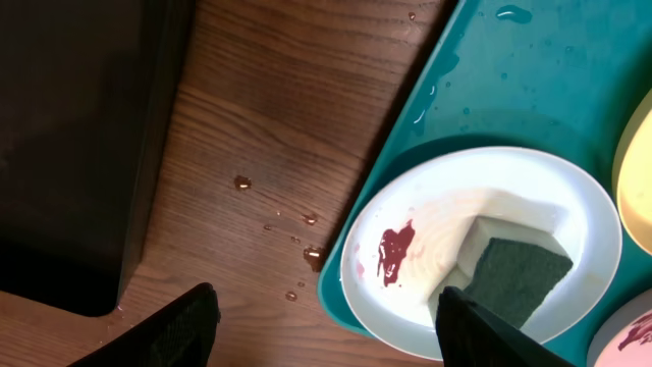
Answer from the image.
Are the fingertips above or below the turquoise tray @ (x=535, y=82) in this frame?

Below.

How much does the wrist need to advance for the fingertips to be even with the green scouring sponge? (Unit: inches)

3.8 in.

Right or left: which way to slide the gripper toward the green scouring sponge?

Right.

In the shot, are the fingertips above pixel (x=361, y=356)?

Yes.

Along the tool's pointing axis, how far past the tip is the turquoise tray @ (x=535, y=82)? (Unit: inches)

5.2 in.

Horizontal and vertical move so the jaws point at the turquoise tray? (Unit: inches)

4.9 in to the right, 1.6 in up.

